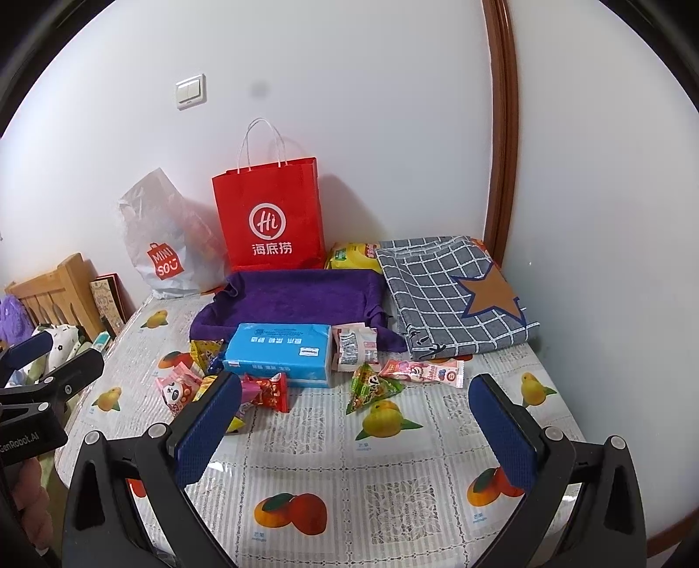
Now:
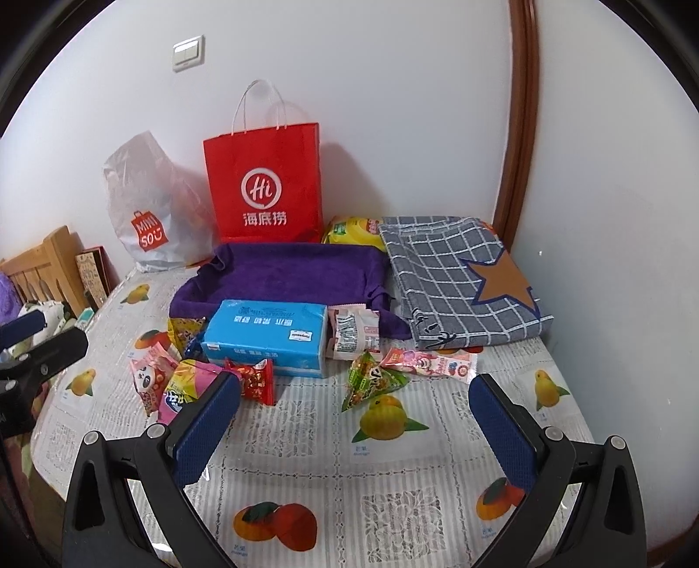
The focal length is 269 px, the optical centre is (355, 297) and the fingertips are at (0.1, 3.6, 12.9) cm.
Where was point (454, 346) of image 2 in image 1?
[445, 355]
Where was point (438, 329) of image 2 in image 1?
[429, 341]
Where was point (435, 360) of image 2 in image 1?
[427, 368]
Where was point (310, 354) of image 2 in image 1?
[318, 367]
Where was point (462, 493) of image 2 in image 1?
[454, 482]
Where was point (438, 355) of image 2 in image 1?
[429, 364]
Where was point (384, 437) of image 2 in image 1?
[383, 435]
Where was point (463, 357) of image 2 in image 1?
[451, 364]
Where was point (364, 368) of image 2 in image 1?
[364, 376]
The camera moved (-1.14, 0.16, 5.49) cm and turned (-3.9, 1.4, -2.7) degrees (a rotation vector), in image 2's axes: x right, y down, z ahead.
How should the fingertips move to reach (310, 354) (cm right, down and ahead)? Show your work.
Match in image 1: (318, 367)
Lens distortion: small
With the camera's turn undone = (318, 367) rotated by (3.9, -1.4, 2.7) degrees = (309, 346)
Parallax in y = 346 - 354 = -8 px, too small to triangulate
Depth by eye ≈ 29.0 cm
Right of the camera ≈ -4.9 cm
Down from the camera ≈ 6.3 cm
From the fingertips = (right, down, depth) - fingertips = (-4.9, 6.3, 29.0) - (0.1, 3.6, 12.9) = (-5.0, 2.7, 16.1) cm
Is that point where the fingertips would close? no
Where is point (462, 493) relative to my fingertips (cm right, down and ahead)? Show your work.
Match in image 1: (454, 482)
Lens distortion: too large to triangulate
Depth by eye ≈ 20.5 cm
Right of the camera ≈ 11.0 cm
Down from the camera ≈ 20.2 cm
From the fingertips = (right, down, depth) - fingertips = (11.0, 20.2, 20.5) - (0.1, 3.6, 12.9) = (10.9, 16.6, 7.6) cm
Is that point where the fingertips would close? no
